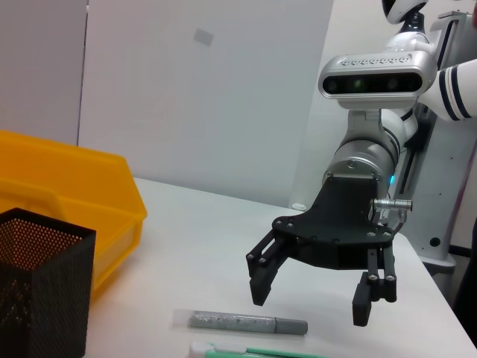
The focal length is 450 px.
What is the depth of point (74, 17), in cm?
74.9
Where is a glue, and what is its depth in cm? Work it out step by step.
Pixel: (247, 324)
Edge pixels: (173, 317), (308, 328)
Size in pixels = √((308 - 173)² + (328 - 317)²) = 135 px
True size ≈ 13.1 cm
Depth = focal length × true size / size in pixels = 450 × 13.1 / 135 = 43.7 cm
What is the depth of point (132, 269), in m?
0.51
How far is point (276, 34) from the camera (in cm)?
75.2
